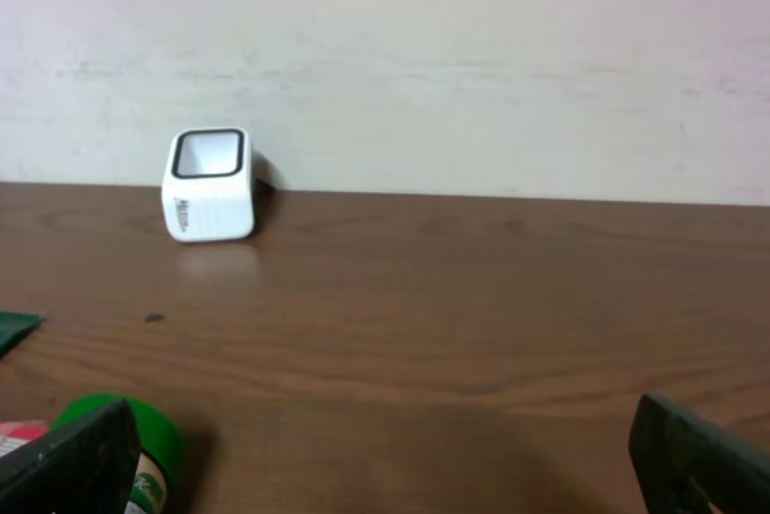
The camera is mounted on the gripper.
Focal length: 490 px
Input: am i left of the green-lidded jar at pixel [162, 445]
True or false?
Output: false
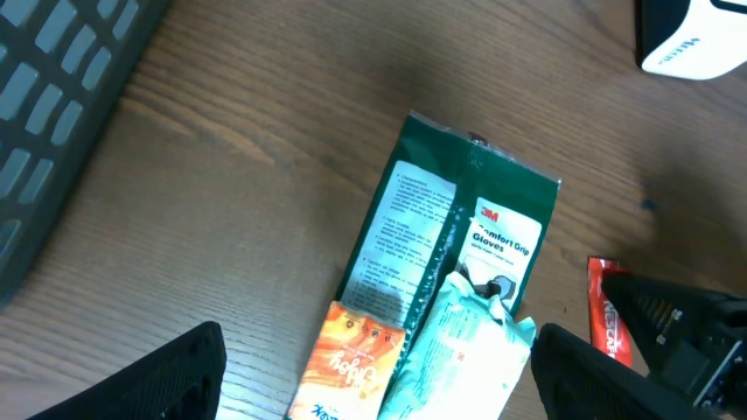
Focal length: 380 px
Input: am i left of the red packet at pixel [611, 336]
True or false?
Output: true
